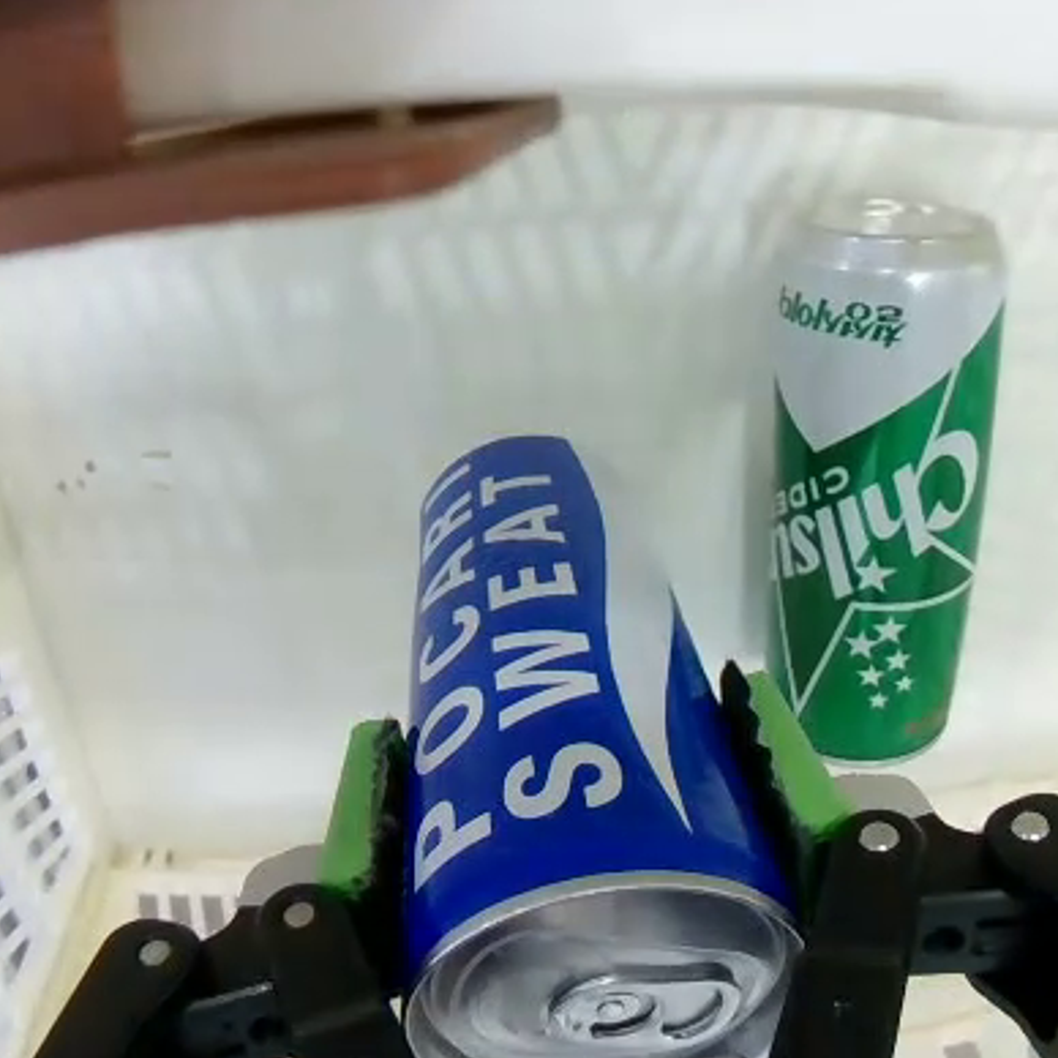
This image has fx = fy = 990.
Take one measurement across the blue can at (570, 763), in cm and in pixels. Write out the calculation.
Physical span ≈ 4.3 cm
Endpoints: (410, 763), (740, 763)
Span in pixels = 740 - 410 = 330 px
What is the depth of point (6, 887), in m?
0.233
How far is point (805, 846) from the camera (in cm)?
10.2
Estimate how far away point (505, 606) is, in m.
0.144
